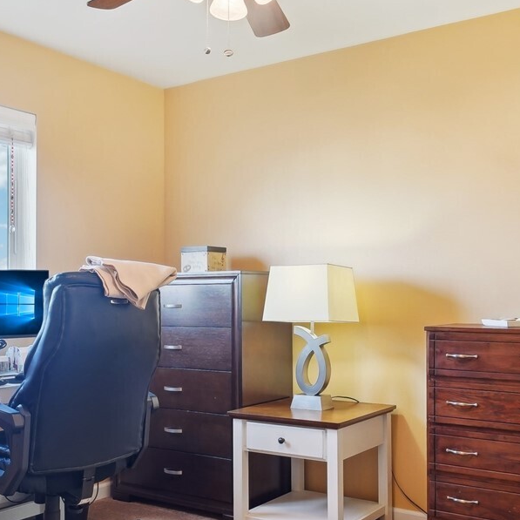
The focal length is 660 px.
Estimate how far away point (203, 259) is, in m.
3.587
